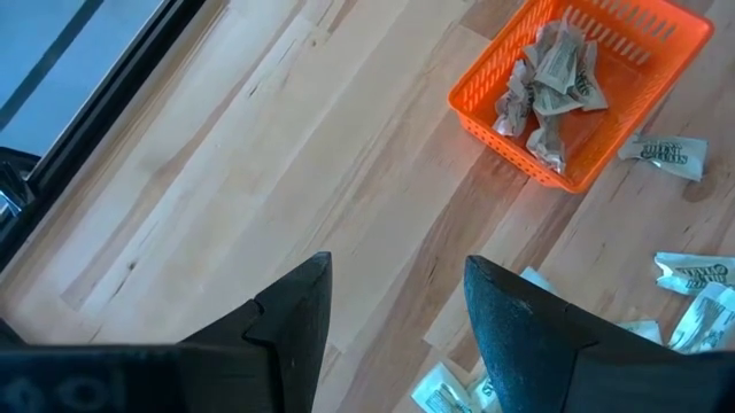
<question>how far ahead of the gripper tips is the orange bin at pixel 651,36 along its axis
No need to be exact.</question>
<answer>21 cm</answer>
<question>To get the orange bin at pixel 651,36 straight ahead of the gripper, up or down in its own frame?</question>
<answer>up</answer>
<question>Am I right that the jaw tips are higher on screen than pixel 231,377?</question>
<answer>yes</answer>
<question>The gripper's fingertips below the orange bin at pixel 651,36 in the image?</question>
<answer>yes</answer>
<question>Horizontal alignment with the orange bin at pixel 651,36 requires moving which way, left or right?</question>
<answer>right</answer>
